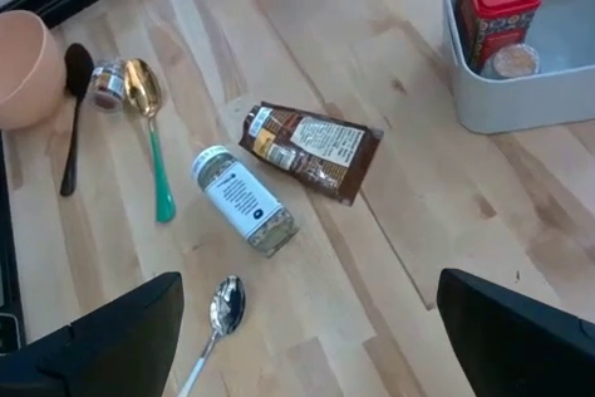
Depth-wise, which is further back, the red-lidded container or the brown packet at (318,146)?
the brown packet
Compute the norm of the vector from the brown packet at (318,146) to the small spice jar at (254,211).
9.7 cm
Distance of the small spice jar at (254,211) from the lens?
34.2 cm
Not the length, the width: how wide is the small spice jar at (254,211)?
4.1 cm
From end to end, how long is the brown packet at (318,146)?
12.2 cm
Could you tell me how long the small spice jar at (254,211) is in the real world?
11.1 cm
